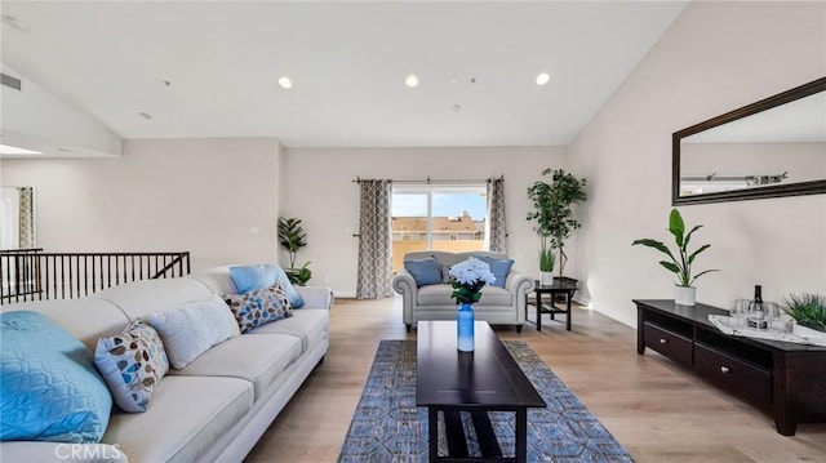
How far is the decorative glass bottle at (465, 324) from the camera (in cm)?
222.3
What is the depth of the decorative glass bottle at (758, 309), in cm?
242.4
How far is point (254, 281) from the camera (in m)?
2.96
